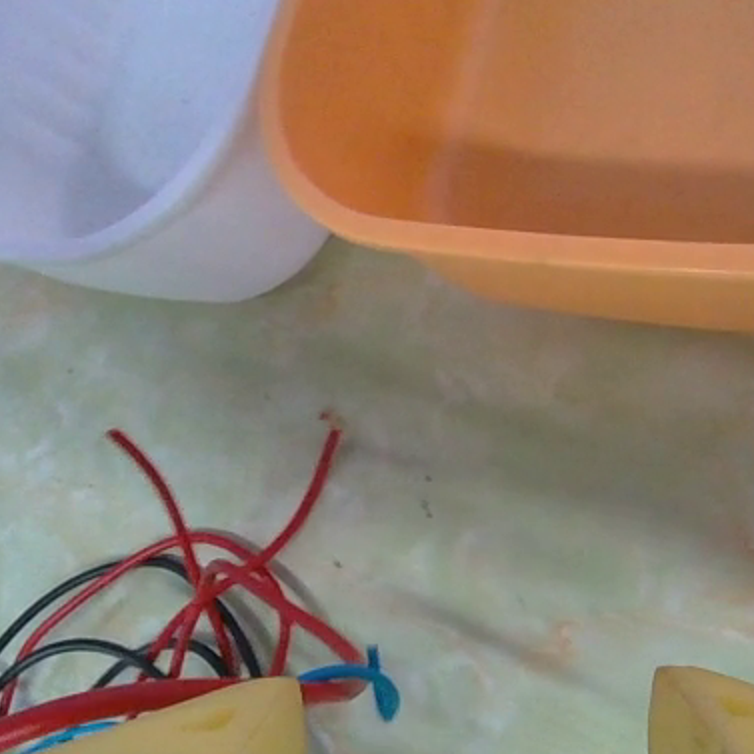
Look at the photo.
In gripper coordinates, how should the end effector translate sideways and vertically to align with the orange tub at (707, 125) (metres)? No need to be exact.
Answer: Right: 0.06 m and up: 0.05 m
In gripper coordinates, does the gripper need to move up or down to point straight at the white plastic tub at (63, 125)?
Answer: Up
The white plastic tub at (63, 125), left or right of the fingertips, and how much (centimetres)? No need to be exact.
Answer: Left: 16 cm
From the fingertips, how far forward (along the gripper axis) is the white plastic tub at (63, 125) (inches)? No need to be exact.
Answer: About 10 in
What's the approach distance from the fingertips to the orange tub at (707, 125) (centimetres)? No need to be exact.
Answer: About 14 cm
